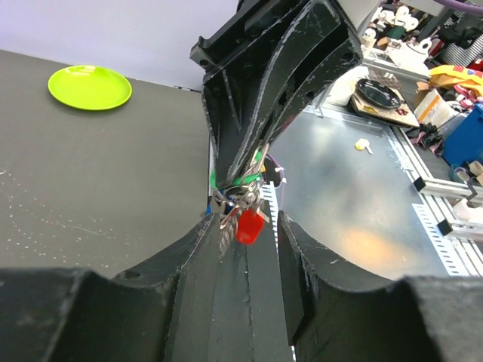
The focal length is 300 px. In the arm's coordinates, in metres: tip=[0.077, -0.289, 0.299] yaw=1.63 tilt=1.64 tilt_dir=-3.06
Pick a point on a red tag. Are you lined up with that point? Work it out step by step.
Red tag: at (250, 225)
Going straight down, the gripper lands at: (186, 358)
Gap right in the picture ≈ 0.011 m
Gap up in the picture ≈ 0.024 m
Picture right, in the arm's axes = (cos(yaw), sin(yaw)) = (cos(1.63), sin(1.63)) = (-0.059, 0.998)
Picture up, in the arm's axes = (-sin(yaw), cos(yaw)) = (-0.998, -0.059)
Move = gap right × picture right + gap up × picture up = 0.011 × (-0.059, 0.998) + 0.024 × (-0.998, -0.059) = (-0.025, 0.010) m
Goal = tip + move = (0.077, -0.289) + (-0.025, 0.010) = (0.052, -0.279) m
Length of the move = √((-0.025)² + 0.010²) = 0.027 m
Lined up (within 0.02 m)? 0.027 ≥ 0.02, so no
